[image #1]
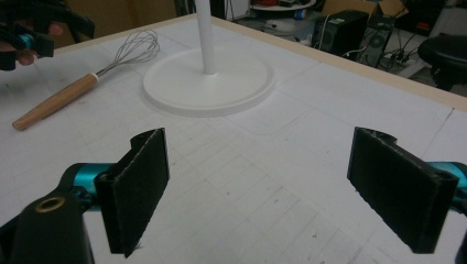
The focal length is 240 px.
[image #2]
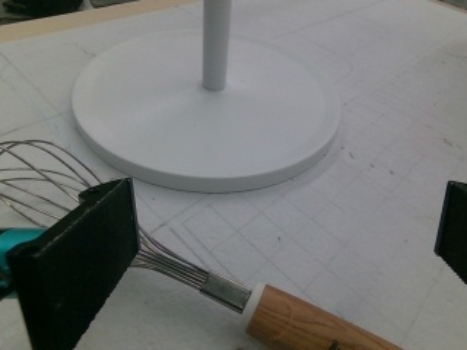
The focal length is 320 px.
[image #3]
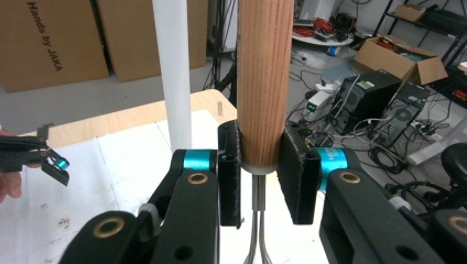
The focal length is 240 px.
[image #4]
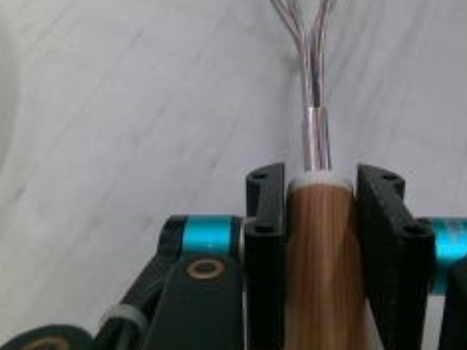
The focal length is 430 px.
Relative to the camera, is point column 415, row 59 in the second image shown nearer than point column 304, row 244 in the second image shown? No
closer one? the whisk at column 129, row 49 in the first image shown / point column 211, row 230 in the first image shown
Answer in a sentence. That would be point column 211, row 230 in the first image shown.
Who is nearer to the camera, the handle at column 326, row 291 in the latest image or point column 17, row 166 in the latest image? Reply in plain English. Closer: the handle at column 326, row 291 in the latest image
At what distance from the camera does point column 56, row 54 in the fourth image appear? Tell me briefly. Roughly 157 millimetres.
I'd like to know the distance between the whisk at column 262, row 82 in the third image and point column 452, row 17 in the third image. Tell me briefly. Roughly 2894 millimetres.
